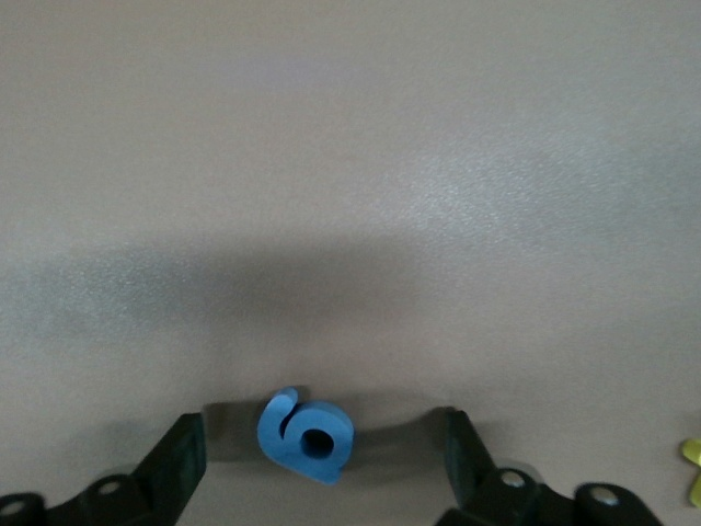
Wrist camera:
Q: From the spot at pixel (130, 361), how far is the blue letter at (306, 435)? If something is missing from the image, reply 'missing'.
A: ~67 millimeters
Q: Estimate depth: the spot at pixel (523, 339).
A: ~145 millimeters
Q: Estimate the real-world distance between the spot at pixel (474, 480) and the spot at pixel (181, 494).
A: ~88 millimeters
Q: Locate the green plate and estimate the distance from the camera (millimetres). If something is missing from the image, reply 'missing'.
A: missing
